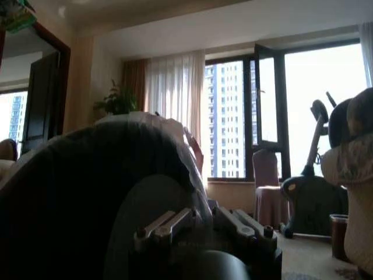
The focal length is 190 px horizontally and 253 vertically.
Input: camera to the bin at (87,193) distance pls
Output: roughly 18.6 centimetres
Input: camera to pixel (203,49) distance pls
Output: roughly 358.1 centimetres
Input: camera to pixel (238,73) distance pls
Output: roughly 364.2 centimetres
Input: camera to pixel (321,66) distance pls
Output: roughly 329.4 centimetres
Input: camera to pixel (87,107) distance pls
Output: roughly 298.5 centimetres
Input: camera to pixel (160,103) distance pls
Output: roughly 376.9 centimetres
